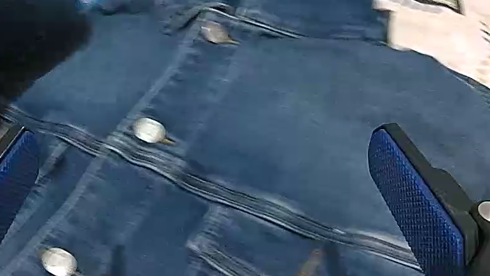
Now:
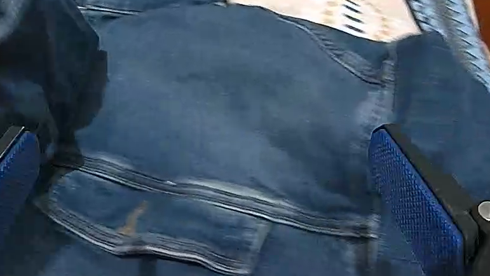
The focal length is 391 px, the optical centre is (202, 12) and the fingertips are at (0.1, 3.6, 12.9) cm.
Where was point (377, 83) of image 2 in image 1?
out of view
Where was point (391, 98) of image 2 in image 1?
out of view
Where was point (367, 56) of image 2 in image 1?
out of view
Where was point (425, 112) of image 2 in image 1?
out of view
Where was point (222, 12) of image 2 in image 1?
[396, 56]
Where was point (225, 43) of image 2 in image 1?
[399, 90]
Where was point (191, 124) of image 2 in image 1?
[362, 171]
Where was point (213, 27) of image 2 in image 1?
[387, 70]
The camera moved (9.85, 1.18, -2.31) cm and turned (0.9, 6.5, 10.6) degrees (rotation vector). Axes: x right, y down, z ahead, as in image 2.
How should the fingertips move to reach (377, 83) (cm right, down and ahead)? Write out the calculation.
Same point in image 1: out of view, so can't triangulate
Depth ~ 21.8 cm
Right of the camera ~ 10.6 cm
Down from the camera ~ 4.3 cm
Offset = (right, down, depth) - fingertips = (10.6, 4.3, 21.8) - (0.1, 3.6, 12.9) = (10.5, 0.7, 8.9) cm
Between the fingers? no
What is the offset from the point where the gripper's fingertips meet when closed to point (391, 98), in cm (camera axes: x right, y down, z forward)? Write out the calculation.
Same point in image 1: out of view, so can't triangulate
Depth ~ 20.2 cm
Right of the camera ~ 10.8 cm
Down from the camera ~ 5.0 cm
Offset = (right, down, depth) - fingertips = (10.8, 5.0, 20.2) - (0.1, 3.6, 12.9) = (10.7, 1.4, 7.3) cm
Between the fingers? no
